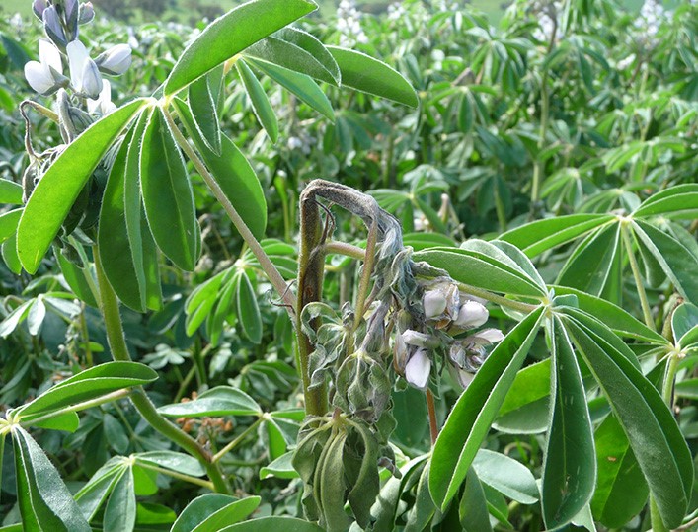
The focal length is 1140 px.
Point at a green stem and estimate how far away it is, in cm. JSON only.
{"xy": [139, 392], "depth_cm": 33.3}
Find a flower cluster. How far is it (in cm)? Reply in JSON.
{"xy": [444, 334], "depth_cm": 26.4}
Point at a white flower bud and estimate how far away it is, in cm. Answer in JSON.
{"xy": [45, 69], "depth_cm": 30.3}
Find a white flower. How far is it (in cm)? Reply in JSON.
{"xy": [83, 71], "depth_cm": 29.9}
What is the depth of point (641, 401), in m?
0.272
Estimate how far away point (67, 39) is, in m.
0.310
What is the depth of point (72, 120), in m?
0.296
